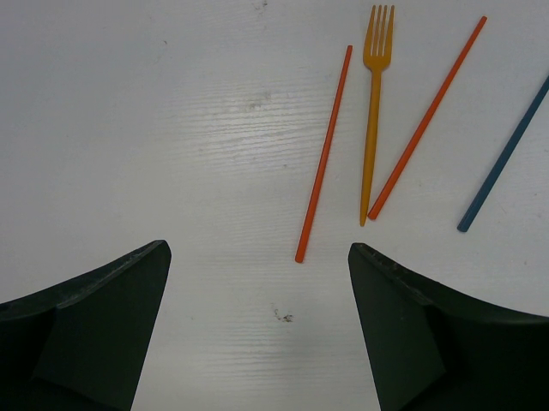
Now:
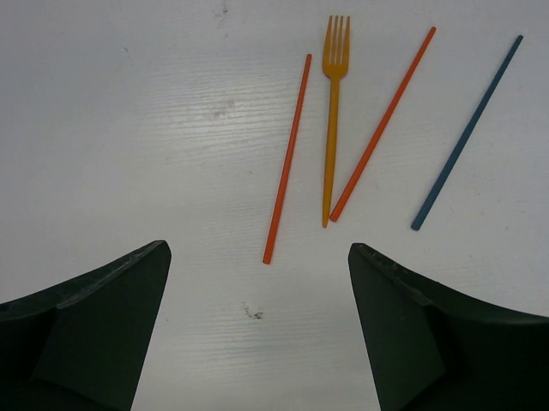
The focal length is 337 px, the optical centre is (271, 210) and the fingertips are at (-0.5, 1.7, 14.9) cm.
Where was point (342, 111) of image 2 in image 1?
[383, 104]
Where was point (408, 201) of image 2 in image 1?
[454, 200]
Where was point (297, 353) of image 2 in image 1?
[328, 361]
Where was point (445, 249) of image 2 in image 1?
[496, 254]
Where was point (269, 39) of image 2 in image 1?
[309, 31]
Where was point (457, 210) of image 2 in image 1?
[510, 211]
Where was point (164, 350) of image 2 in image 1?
[186, 351]
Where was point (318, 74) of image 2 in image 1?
[359, 66]
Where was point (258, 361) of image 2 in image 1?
[286, 368]
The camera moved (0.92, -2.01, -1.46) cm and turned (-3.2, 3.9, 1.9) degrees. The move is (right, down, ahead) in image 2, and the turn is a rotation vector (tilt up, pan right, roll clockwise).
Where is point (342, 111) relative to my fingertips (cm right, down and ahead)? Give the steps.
Same point in image 1: (383, 104)
Lens distortion: small
With the camera's turn undone = (383, 104) rotated by (3.2, -3.9, -1.9) degrees = (356, 82)
Parallax in y = 82 - 111 = -29 px
Pixels from centre = 82 - 210 = -128 px
Depth = (focal length · move down - pixels from centre · move ahead) / parallax = (337 · (-2.01) - (-128) · (-1.46)) / (-29) = (-677.37 - 186.88) / (-29) = -864.25 / (-29) = 29.8 cm
Right of the camera = (x - centre x) · depth / focal length = (342 - 271) · 29.8 / 337 = 6.3 cm
Down from the camera = (y - centre y) · depth / focal length = (111 - 210) · 29.8 / 337 = -8.8 cm
From the fingertips = (right, down, depth) - fingertips = (6.3, -8.8, 29.8) - (-0.5, 1.7, 14.9) = (6.8, -10.5, 14.9) cm
Between the fingers? no
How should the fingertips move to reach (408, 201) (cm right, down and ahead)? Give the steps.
Same point in image 1: (454, 200)
Lens distortion: small
With the camera's turn undone = (454, 200) rotated by (3.2, -3.9, -1.9) degrees = (425, 176)
Parallax in y = 176 - 201 = -25 px
Pixels from centre = 176 - 210 = -34 px
Depth = (focal length · move down - pixels from centre · move ahead) / parallax = (337 · (-2.01) - (-34) · (-1.46)) / (-25) = (-677.37 - 49.64) / (-25) = -727.01 / (-25) = 29.1 cm
Right of the camera ≈ 12.0 cm
Down from the camera ≈ -0.8 cm
From the fingertips = (right, down, depth) - fingertips = (12.0, -0.8, 29.1) - (-0.5, 1.7, 14.9) = (12.5, -2.5, 14.2) cm
Between the fingers? no
